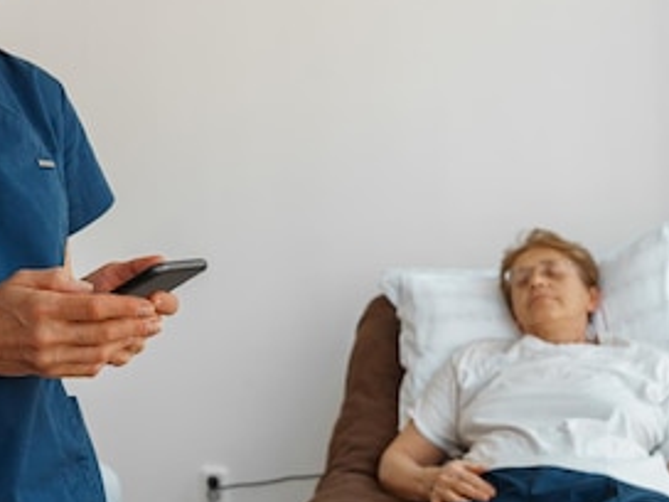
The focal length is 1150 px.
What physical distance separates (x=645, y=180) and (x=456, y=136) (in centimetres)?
45

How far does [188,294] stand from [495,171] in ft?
2.77

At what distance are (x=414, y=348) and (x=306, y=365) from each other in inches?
22.9

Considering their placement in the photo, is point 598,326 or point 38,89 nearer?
point 38,89

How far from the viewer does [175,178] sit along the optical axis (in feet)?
9.81

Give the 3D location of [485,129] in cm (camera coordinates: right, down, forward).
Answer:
(37, -30, 290)

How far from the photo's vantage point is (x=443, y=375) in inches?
90.6

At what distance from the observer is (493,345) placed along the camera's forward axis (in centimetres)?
233

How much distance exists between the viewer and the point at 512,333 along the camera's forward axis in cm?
244

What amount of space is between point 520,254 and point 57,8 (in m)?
1.42

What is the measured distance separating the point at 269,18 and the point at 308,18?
10cm

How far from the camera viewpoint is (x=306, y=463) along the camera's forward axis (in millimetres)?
3033

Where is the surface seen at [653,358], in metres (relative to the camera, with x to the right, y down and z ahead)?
(0.57, 0.19, 2.22)

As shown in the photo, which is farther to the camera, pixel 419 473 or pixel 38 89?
pixel 419 473

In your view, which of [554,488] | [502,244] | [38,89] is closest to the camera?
[38,89]

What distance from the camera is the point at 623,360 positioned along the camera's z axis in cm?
221

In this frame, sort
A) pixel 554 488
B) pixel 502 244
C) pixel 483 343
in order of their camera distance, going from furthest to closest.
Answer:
1. pixel 502 244
2. pixel 483 343
3. pixel 554 488

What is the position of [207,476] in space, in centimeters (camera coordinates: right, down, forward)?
(-33, 59, 305)

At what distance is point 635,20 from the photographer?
2.85m

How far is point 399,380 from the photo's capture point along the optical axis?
2543mm

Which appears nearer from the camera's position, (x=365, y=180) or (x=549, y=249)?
(x=549, y=249)

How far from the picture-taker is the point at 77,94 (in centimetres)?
301

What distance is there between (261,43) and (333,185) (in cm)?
41
